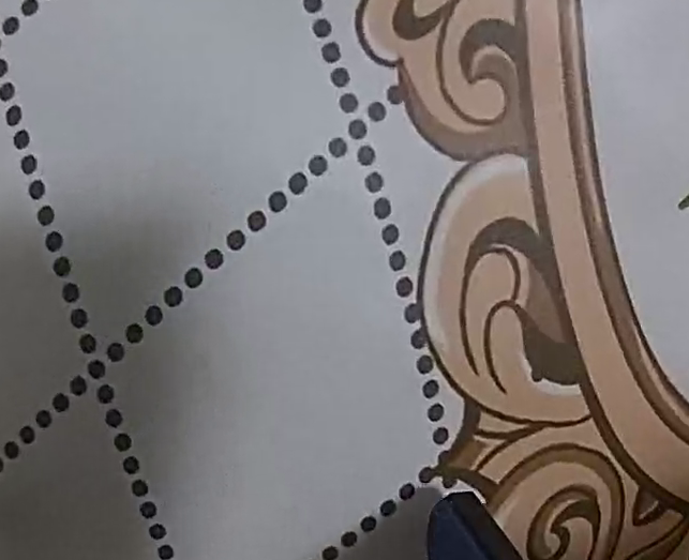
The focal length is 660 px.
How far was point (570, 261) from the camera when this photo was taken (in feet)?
0.730

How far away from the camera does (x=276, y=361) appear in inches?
8.22

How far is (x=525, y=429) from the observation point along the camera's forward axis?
0.226 m

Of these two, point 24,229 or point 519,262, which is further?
point 519,262

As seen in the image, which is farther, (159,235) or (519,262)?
(519,262)

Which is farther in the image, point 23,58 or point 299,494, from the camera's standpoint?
point 299,494

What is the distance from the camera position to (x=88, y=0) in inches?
7.39

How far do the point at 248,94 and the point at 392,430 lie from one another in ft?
0.391

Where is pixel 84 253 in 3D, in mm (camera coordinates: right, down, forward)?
(-81, -9, 195)

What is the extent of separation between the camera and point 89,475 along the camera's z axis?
0.662ft

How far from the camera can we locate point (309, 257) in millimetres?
207

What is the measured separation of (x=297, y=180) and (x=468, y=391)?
3.57 inches

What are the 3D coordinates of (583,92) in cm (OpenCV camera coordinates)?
(8.7, -6.6, 21.8)

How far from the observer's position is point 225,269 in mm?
203

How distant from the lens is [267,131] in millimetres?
202

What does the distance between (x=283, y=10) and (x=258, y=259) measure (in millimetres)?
81

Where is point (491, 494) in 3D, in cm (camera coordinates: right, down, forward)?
(5.5, 7.6, 22.6)

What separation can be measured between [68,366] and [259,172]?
88 millimetres

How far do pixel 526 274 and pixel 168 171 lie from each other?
12.3 centimetres

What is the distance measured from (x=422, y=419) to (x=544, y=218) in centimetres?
8.0

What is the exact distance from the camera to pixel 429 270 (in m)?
0.215
